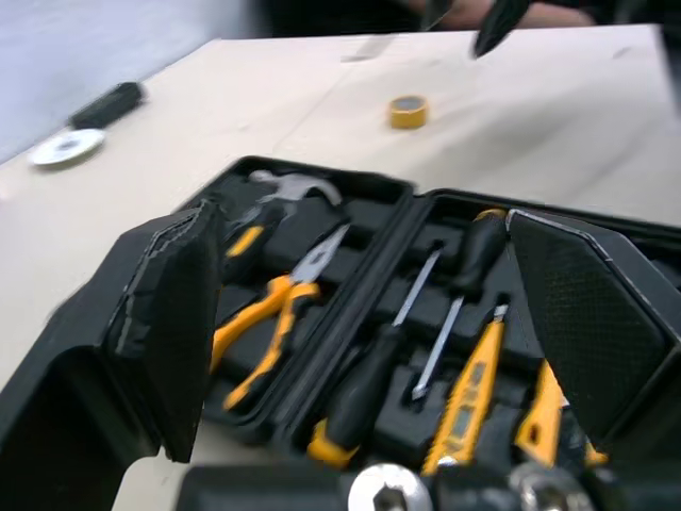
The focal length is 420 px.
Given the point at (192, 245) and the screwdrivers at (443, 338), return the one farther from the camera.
the screwdrivers at (443, 338)
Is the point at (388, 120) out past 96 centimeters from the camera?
no
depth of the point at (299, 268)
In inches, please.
11.1 inches
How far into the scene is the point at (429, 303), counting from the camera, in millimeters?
245 millimeters
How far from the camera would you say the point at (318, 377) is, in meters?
0.219 meters
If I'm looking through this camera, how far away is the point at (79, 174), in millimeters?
532 millimeters
